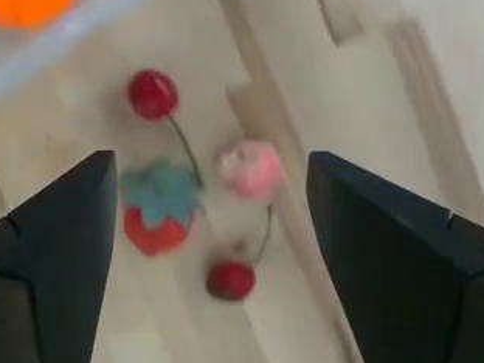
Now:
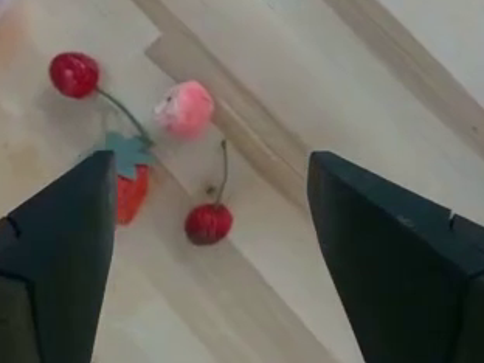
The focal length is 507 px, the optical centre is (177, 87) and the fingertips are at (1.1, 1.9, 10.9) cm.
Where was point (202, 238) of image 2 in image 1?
[219, 291]
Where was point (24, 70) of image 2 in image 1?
[95, 63]
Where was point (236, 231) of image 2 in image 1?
[253, 296]
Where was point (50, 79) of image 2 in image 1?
[126, 90]
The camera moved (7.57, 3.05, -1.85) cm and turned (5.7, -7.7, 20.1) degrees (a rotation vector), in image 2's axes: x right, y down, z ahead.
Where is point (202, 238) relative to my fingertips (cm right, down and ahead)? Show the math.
In image 1: (219, 291)
Lens distortion: small
Corrected for the turn = (219, 291) rotated by (-5.7, 7.7, -20.1) degrees = (374, 317)
Disparity in x = 374 - 202 = 172 px
Pixels from centre = 374 - 177 = 197 px
Depth = (focal length * move right - pixels from centre * move ahead) / disparity = (507 * 7.57 - 197 * (-1.85)) / 172 = (3837.99 - (-364.45)) / 172 = 4202.44 / 172 = 24.4 cm
Right of the camera = (x - centre x) * depth / focal length = (202 - 177) * 24.4 / 507 = 1.2 cm
Down from the camera = (y - centre y) * depth / focal length = (238 - 87) * 24.4 / 507 = 7.3 cm
Offset = (right, down, depth) - fingertips = (1.2, 7.3, 24.4) - (1.1, 1.9, 10.9) = (0.1, 5.4, 13.5) cm
Would closing now pinch that exact spot? no
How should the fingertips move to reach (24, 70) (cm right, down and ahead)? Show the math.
In image 1: (95, 63)
Lens distortion: small
Corrected for the turn = (95, 63) rotated by (-5.7, 7.7, -20.1) degrees = (168, 130)
Disparity in x = 168 - 24 = 144 px
Pixels from centre = 168 - 177 = -9 px
Depth = (focal length * move right - pixels from centre * move ahead) / disparity = (507 * 7.57 - (-9) * (-1.85)) / 144 = (3837.99 - 16.65) / 144 = 3821.34 / 144 = 26.5 cm
Right of the camera = (x - centre x) * depth / focal length = (24 - 177) * 26.5 / 507 = -8.0 cm
Down from the camera = (y - centre y) * depth / focal length = (70 - 87) * 26.5 / 507 = -0.9 cm
Offset = (right, down, depth) - fingertips = (-8.0, -0.9, 26.5) - (1.1, 1.9, 10.9) = (-9.1, -2.8, 15.6) cm
Would closing now pinch that exact spot? no
